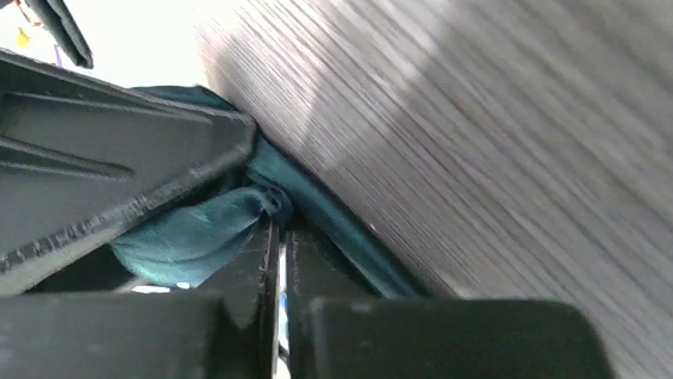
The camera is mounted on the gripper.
> is the teal fabric located at x=181, y=246 on the gripper's right side
No
> Give me the range from the camera to the teal fabric located at x=181, y=246.
12.9 centimetres
